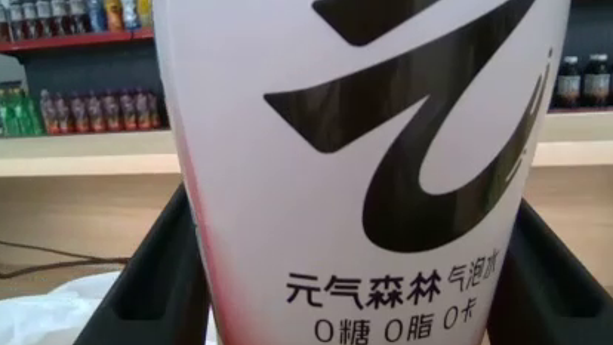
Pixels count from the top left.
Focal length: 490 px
Is the point at <33, 252> more in the foreground than the point at <560, 265>? Reply YES or NO. NO
Where along the depth axis is the point at <539, 59>, counting from the camera? In cm, please. Reply in plain English. The depth of the point at <539, 59> is 6.6 cm.
What's the camera depth reading for the point at <55, 304>? In cm, please. Reply in plain English. The point at <55, 304> appears at a camera distance of 31.0 cm.
What depth does the camera see the point at <111, 24> at? In cm, please. Reply in plain English. The point at <111, 24> has a depth from the camera of 193.6 cm.
